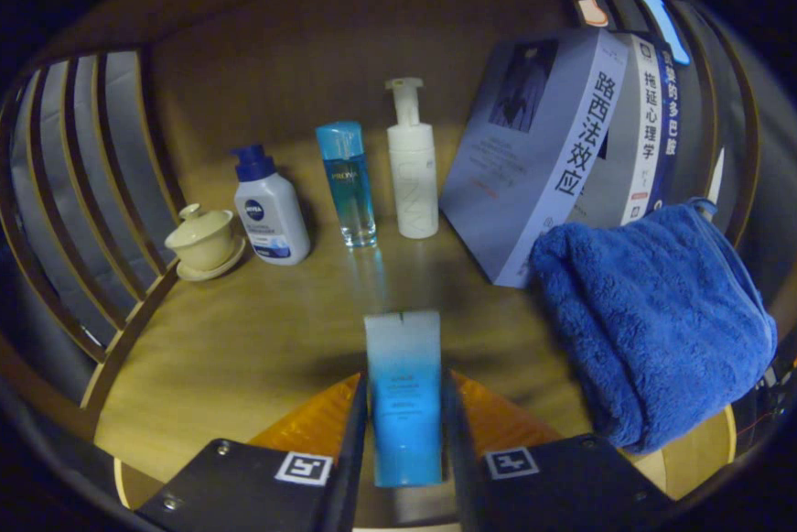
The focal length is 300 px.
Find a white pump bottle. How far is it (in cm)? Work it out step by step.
Location: (412, 163)
Edges: (390, 161), (436, 155)
Span in pixels = sqrt((436 - 390)^2 + (161 - 155)^2) = 46 px
Actual span ≈ 4.3 cm
Depth = focal length * actual span / span in pixels = 300 * 4.3 / 46 = 28.0 cm
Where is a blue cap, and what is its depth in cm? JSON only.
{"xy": [254, 166], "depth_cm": 23.0}
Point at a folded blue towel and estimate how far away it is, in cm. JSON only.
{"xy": [649, 319], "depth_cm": 11.2}
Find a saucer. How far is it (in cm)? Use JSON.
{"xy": [216, 272], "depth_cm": 27.5}
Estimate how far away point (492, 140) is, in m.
0.239
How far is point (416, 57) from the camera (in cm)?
24.2
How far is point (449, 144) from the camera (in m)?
0.310
